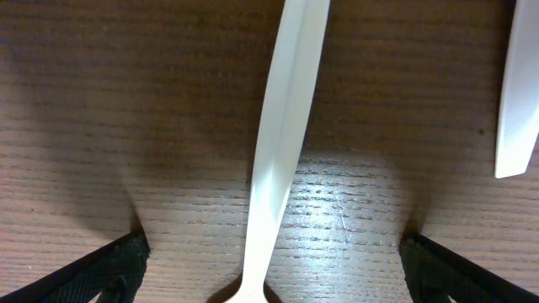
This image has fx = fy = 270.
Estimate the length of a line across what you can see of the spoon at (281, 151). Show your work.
True size ≈ 1.2 cm
Endpoints: (256, 147), (298, 155)
Size in pixels = √((298 - 256)² + (155 - 147)²) = 43 px
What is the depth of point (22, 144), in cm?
7.8
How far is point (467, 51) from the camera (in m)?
0.065
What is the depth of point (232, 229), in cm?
9.3
